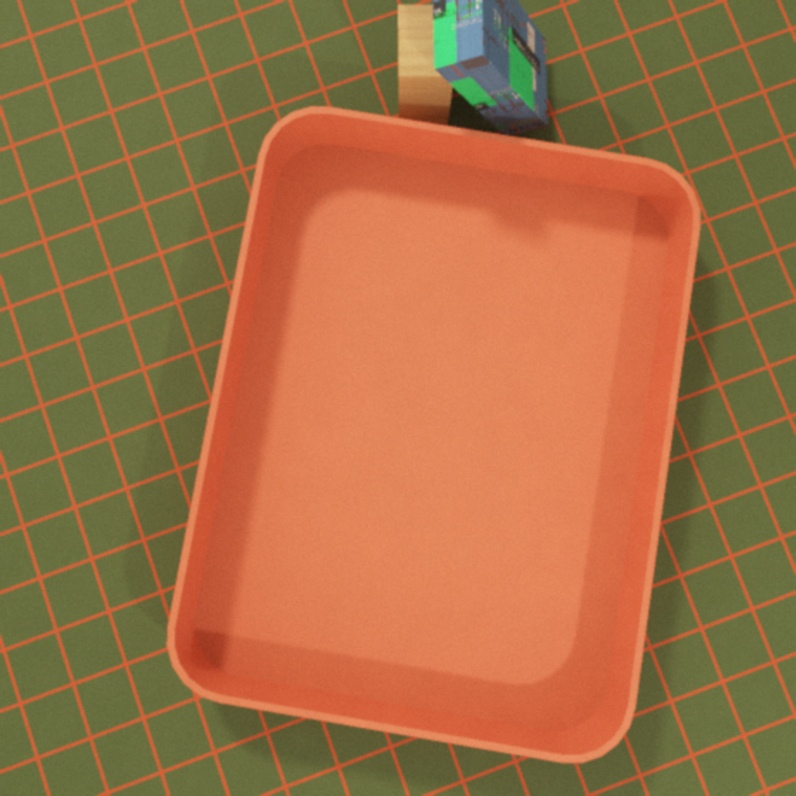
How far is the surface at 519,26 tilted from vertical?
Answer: 29°
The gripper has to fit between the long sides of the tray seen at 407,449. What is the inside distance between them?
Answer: 27.4 cm
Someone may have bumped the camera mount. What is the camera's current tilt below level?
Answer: 84°
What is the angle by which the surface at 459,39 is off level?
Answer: 29°
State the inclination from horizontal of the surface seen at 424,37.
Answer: 0°
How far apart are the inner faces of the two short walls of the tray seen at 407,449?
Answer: 36.5 cm
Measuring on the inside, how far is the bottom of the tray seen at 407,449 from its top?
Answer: 4.8 cm
